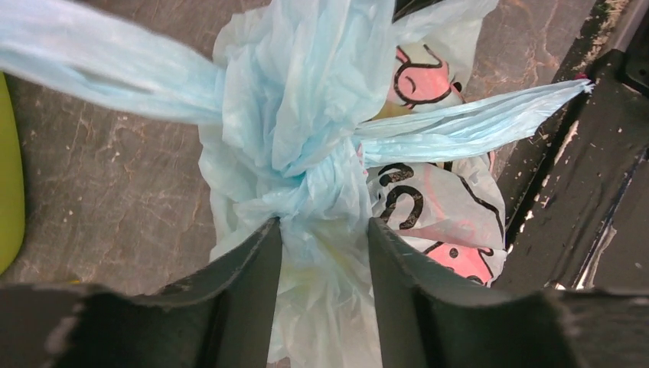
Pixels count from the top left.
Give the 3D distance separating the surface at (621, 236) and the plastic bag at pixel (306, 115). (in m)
A straight line from the surface at (621, 236) to the plastic bag at pixel (306, 115) would be 0.303 m long.

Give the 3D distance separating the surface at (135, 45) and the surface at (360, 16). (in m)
A straight line from the surface at (135, 45) to the surface at (360, 16) would be 0.088 m long.

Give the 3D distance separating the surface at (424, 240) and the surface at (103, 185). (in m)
A straight line from the surface at (424, 240) to the surface at (103, 185) would be 0.261 m long.

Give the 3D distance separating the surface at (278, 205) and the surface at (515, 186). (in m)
A straight line from the surface at (278, 205) to the surface at (515, 186) would be 0.235 m long.

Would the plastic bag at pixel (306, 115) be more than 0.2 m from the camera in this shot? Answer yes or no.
no

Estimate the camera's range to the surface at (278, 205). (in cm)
The estimated depth of the surface at (278, 205) from the camera is 13.5 cm.

